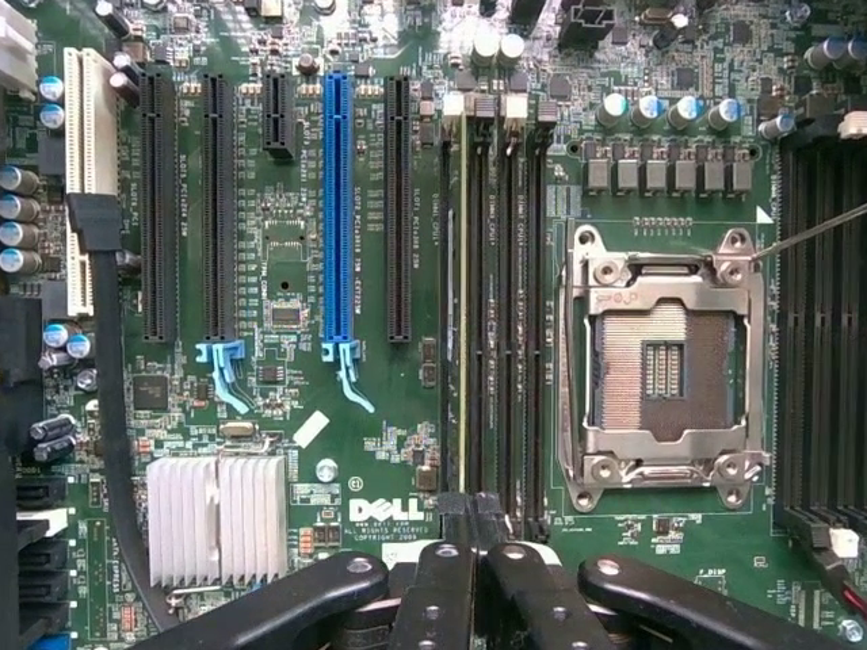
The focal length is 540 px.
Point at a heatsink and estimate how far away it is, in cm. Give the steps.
Pixel: (214, 508)
Opposite edges: (147, 522), (286, 519)
Apparent span = sqrt((286 - 147)^2 + (522 - 519)^2) = 139 px
Real span: about 4.5 cm
Distance = focal length * real span / apparent span = 540 * 4.5 / 139 = 17.5 cm
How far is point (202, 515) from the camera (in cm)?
17.8
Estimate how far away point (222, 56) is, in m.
0.18
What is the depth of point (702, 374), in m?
0.19
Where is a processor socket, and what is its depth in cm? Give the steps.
Pixel: (660, 339)
Opposite edges: (659, 255), (663, 486)
Apparent span = sqrt((663 - 659)^2 + (486 - 255)^2) = 231 px
Real span: about 8.3 cm
Distance = focal length * real span / apparent span = 540 * 8.3 / 231 = 19.4 cm
